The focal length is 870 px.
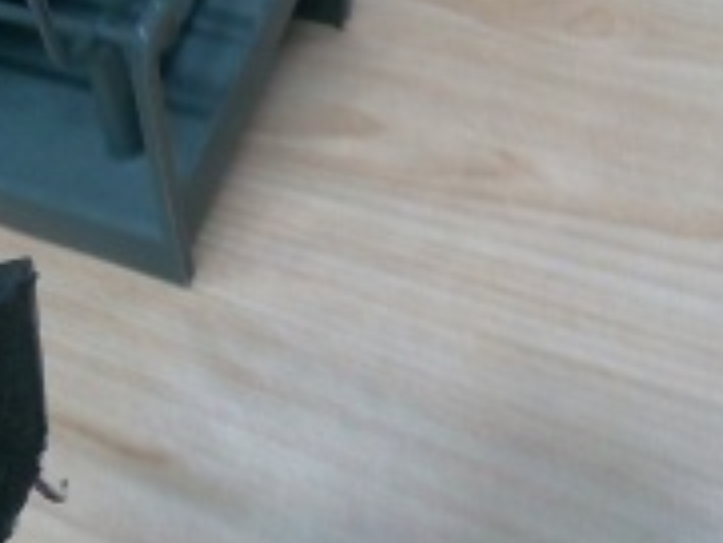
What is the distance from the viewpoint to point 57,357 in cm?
16.7

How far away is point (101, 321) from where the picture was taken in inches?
6.77

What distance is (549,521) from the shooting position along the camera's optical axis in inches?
5.81

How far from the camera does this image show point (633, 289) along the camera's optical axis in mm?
177

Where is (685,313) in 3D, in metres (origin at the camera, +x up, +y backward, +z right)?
(-0.008, -0.173, 0.063)

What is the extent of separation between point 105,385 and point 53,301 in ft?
0.079

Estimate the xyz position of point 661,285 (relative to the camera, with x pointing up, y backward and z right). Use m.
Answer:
(-0.003, -0.178, 0.060)

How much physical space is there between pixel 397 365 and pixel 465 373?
13 millimetres

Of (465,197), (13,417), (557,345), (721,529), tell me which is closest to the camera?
(13,417)

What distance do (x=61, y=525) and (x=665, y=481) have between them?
10.4 centimetres

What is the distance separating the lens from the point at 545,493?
0.494ft

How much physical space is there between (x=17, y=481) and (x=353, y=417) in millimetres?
82

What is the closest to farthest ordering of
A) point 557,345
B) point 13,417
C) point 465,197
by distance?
point 13,417, point 557,345, point 465,197

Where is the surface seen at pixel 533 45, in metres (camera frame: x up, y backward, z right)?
(0.058, -0.226, 0.044)

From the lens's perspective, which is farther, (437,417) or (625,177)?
(625,177)

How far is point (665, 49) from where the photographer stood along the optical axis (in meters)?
0.224

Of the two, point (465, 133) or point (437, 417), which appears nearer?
point (437, 417)

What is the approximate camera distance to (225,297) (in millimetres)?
176

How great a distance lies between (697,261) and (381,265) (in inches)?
2.53

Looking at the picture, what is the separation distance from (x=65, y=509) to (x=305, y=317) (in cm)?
5.7

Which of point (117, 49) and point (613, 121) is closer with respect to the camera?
point (117, 49)

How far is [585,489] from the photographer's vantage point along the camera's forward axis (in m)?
0.151

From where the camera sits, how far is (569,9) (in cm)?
23.5
